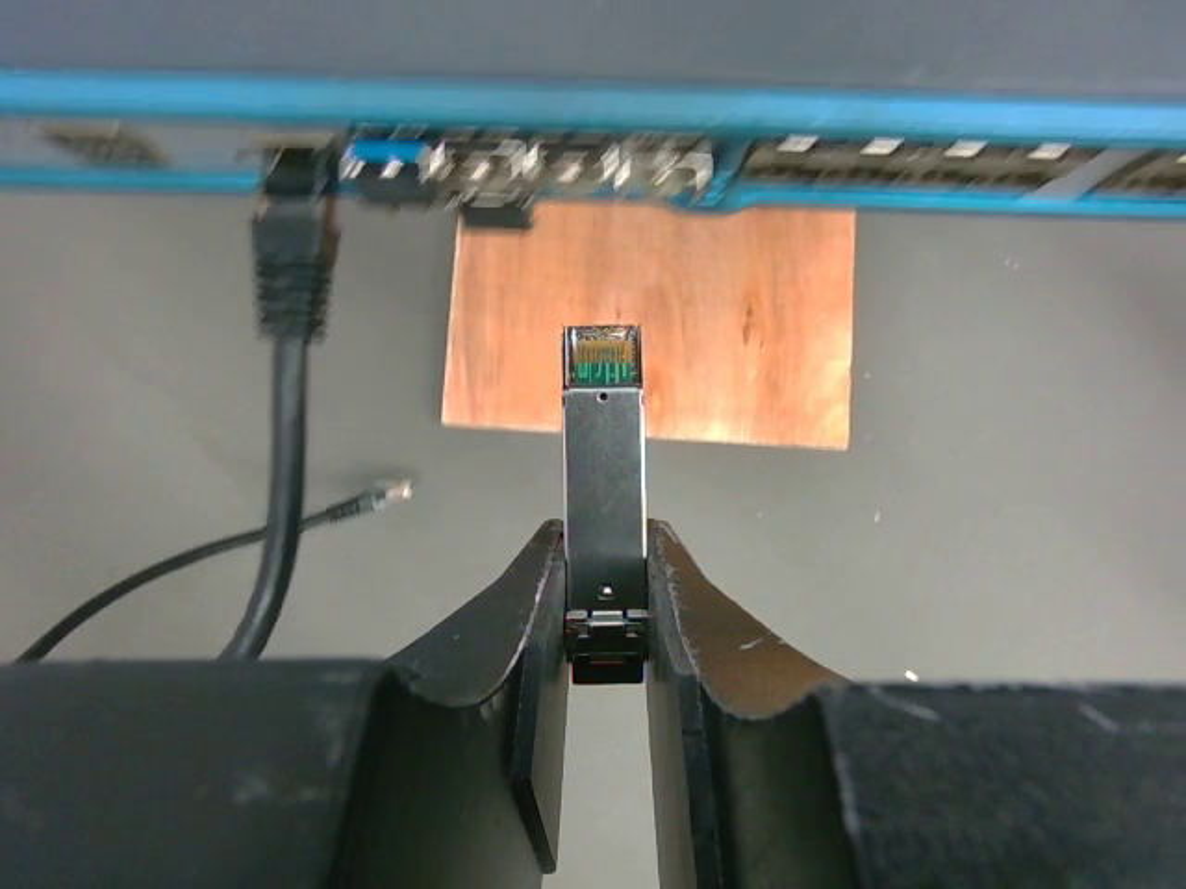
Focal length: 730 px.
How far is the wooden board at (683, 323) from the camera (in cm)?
40.3
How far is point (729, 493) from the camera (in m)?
0.401
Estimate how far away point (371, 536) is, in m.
0.393
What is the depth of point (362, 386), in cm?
39.9
